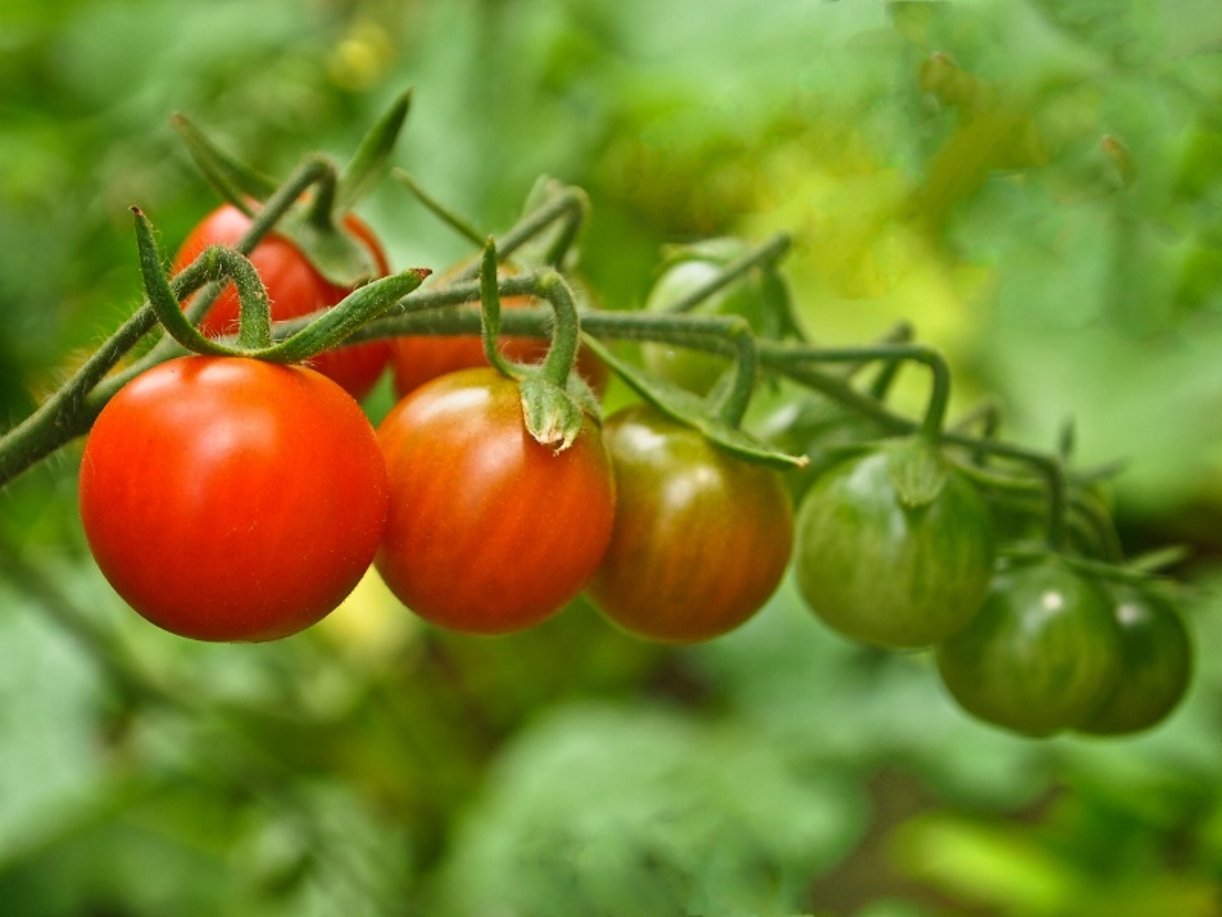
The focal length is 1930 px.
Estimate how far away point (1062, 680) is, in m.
0.222
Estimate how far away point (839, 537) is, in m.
0.216
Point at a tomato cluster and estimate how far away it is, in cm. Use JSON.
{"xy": [591, 505], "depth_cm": 19.2}
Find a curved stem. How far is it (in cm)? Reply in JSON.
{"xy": [880, 352], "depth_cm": 21.1}
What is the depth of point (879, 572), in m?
0.213
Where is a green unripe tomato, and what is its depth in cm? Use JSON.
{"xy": [688, 534], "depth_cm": 20.2}
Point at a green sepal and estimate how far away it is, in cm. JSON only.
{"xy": [694, 411], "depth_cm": 20.4}
